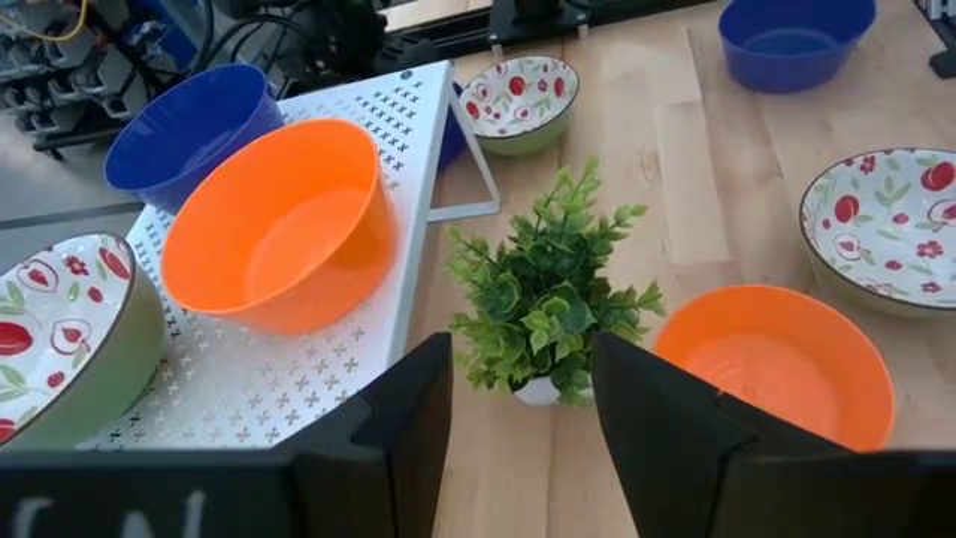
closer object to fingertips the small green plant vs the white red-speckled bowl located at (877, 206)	The small green plant.
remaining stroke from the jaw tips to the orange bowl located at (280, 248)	17.1 centimeters.
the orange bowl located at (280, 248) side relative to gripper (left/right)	Left.
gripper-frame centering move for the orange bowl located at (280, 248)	Left by 12.8 centimeters; down by 2.6 centimeters.
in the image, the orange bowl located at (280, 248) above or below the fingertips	Above.
